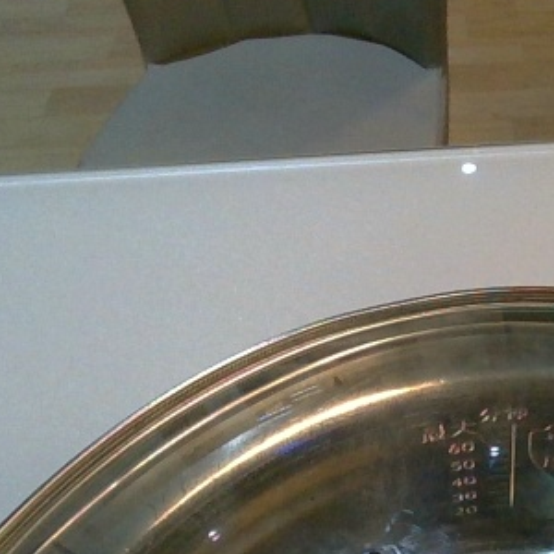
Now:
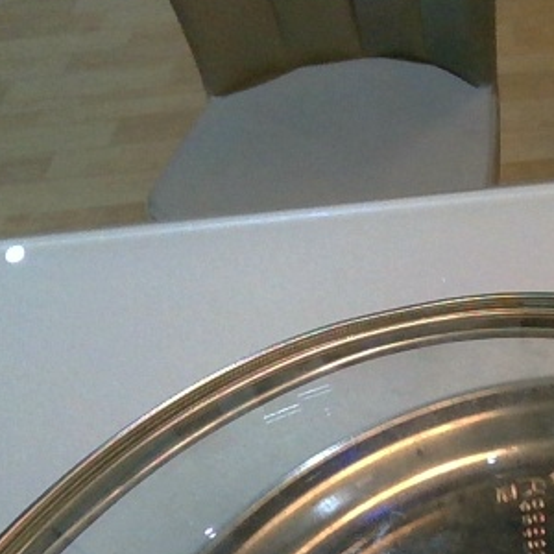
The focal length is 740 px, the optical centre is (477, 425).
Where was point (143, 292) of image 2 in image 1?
[60, 243]
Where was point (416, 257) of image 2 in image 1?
[354, 216]
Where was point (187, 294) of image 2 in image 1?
[109, 246]
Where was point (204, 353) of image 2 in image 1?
[124, 307]
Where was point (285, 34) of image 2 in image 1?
[229, 4]
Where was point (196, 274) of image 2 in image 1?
[120, 226]
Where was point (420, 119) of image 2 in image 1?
[367, 97]
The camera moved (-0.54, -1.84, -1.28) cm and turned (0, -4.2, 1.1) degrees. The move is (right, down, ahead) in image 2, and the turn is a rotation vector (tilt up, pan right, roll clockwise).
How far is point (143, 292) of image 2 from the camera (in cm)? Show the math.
Match in image 1: (60, 243)
Lens distortion: small
With the camera's turn undone = (60, 243) rotated by (0, 4.2, -1.1) degrees = (126, 257)
Parallax in y = 257 - 292 = -35 px
Pixels from centre = 257 - 425 = -168 px
Depth = (focal length · move down - pixels from centre · move ahead) / parallax = (740 · (-1.84) - (-168) · (-1.28)) / (-35) = (-1361.6 - 215.04) / (-35) = -1576.64 / (-35) = 45.0 cm
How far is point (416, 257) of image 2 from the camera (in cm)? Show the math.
Match in image 1: (354, 216)
Lens distortion: small
With the camera's turn undone = (354, 216) rotated by (0, 4.2, -1.1) degrees = (405, 220)
Parallax in y = 220 - 257 = -37 px
Pixels from centre = 220 - 425 = -205 px
Depth = (focal length · move down - pixels from centre · move ahead) / parallax = (740 · (-1.84) - (-205) · (-1.28)) / (-37) = (-1361.6 - 262.4) / (-37) = -1624 / (-37) = 43.9 cm
